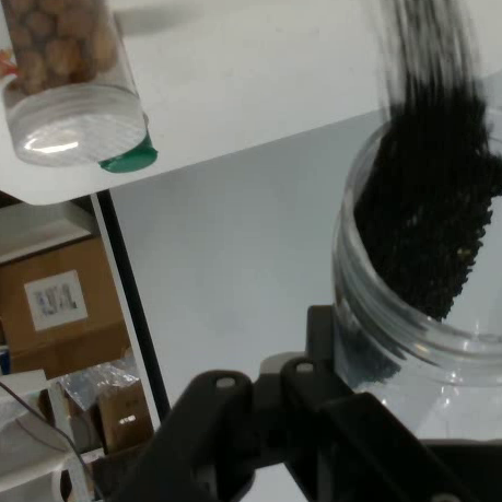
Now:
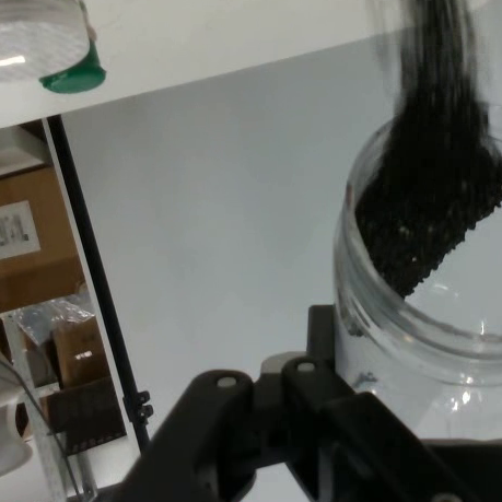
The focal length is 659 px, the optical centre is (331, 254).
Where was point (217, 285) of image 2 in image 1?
[257, 346]
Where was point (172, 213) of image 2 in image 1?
[213, 277]
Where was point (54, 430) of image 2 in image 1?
[97, 496]
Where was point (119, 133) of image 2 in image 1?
[163, 203]
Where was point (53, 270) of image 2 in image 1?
[99, 336]
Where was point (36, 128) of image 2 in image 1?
[85, 202]
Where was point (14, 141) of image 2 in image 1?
[63, 214]
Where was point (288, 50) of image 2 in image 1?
[321, 120]
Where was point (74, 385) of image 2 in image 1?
[119, 450]
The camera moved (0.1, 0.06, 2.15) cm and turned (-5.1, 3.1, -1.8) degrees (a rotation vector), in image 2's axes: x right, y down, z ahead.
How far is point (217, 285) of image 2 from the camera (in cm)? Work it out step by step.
Match in image 1: (257, 346)
Lens distortion: small
Without the rotation = (257, 346) rotated by (5.1, -3.1, 1.8) degrees = (219, 284)
Disparity in x = 219 - 217 = 2 px, too small to triangulate
Depth ≈ 100.3 cm
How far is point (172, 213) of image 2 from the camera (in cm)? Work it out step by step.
Match in image 1: (213, 277)
Lens distortion: small
Without the rotation = (213, 277) rotated by (5.1, -3.1, 1.8) degrees = (176, 214)
Disparity in x = 176 - 172 = 4 px, too small to triangulate
Depth ≈ 101.4 cm
